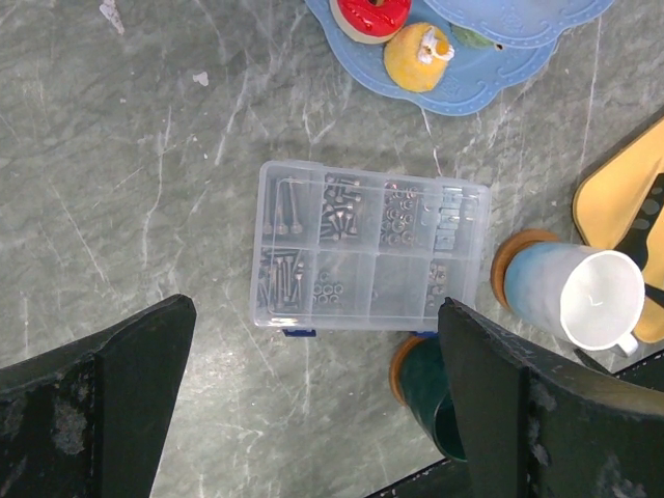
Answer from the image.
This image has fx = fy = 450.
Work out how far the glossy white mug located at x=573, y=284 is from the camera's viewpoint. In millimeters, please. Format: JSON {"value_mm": 384}
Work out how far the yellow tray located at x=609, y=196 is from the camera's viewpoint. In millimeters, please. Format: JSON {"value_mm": 477}
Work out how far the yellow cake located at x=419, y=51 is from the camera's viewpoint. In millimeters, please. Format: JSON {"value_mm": 359}
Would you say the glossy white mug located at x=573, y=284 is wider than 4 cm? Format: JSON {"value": true}
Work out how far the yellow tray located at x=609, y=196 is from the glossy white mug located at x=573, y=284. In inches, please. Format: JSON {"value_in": 6.2}
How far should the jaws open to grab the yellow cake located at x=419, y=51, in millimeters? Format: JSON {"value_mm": 51}
